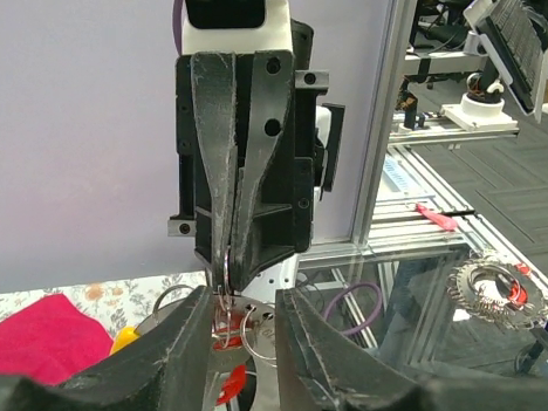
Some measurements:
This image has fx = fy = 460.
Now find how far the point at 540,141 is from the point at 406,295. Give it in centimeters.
330.5 cm.
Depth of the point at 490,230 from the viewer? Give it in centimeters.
95.6 cm.
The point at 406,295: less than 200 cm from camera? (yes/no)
Yes.
